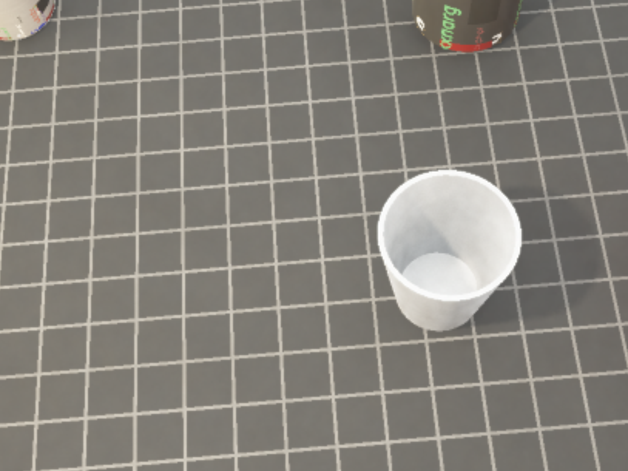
(1) distance camera pixel (445,263)
[A] 61 cm
[B] 223 cm
[C] 116 cm
Solution: A
(2) What's the camera's distance to the cup at (446,246)?
[A] 30 cm
[B] 7 cm
[C] 15 cm
[D] 60 cm
Solution: D
(3) I want to know how far pixel (443,37) is from the camera.
[A] 67 cm
[B] 107 cm
[C] 42 cm
[D] 26 cm
Solution: A
(4) Which object, pixel (39,20) or pixel (446,195), has more distance to the camera?
[A] pixel (39,20)
[B] pixel (446,195)
Solution: A
